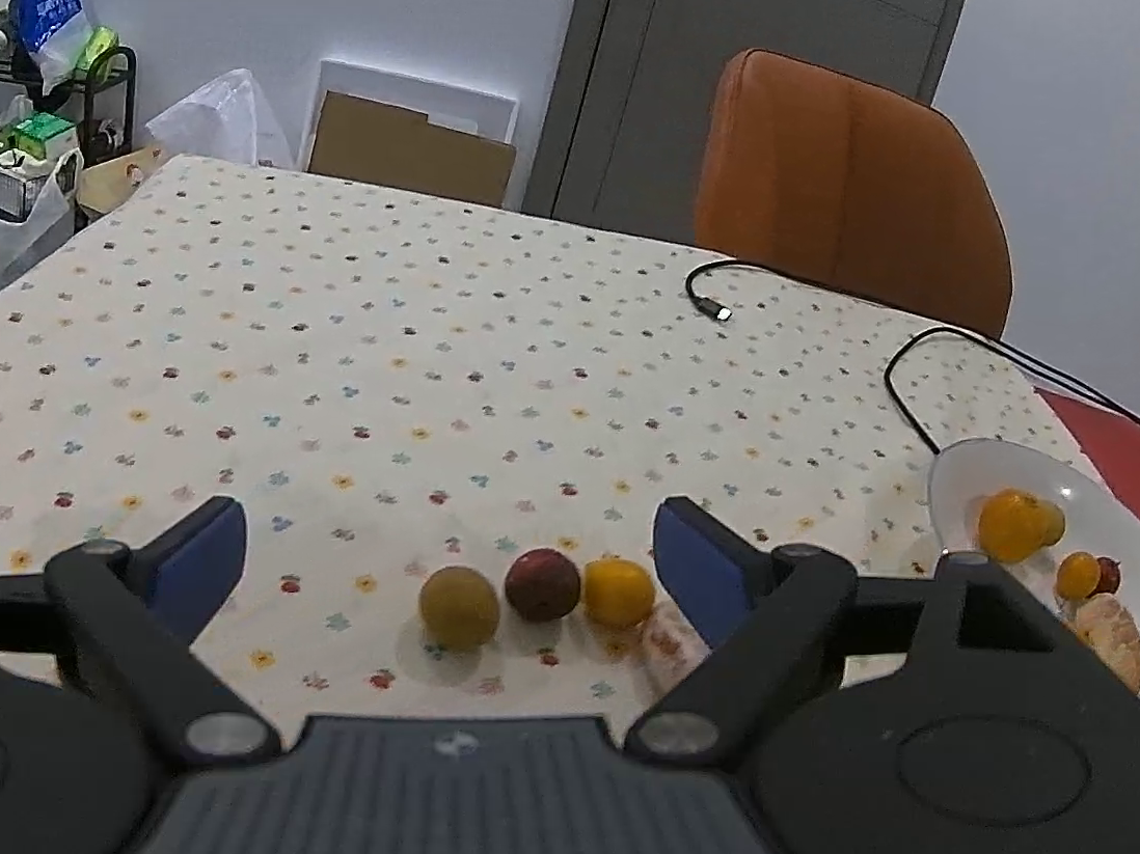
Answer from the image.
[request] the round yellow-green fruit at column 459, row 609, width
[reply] 0.026 m
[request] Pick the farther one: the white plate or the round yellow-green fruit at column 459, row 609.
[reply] the white plate
